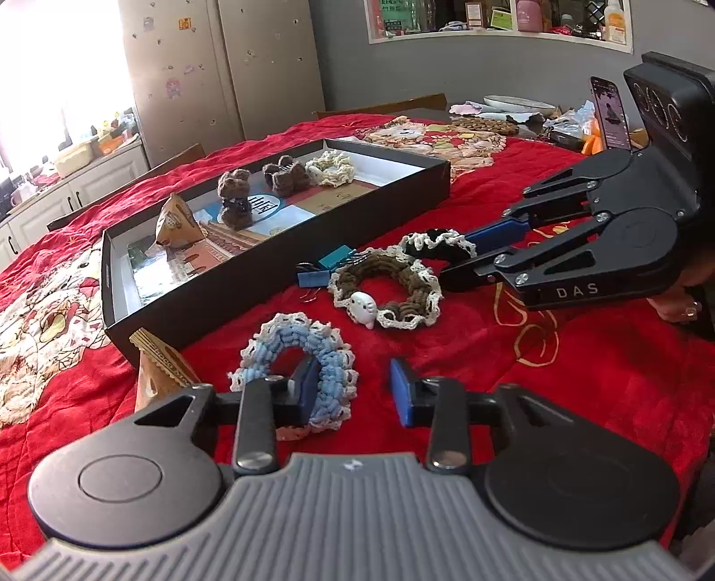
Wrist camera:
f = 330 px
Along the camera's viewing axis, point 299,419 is 9.9 cm out.
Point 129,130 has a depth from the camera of 139.0 cm.
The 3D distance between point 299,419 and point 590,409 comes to 13.9 cm.
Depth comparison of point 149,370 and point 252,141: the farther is point 252,141.
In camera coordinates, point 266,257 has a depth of 21.5 cm.
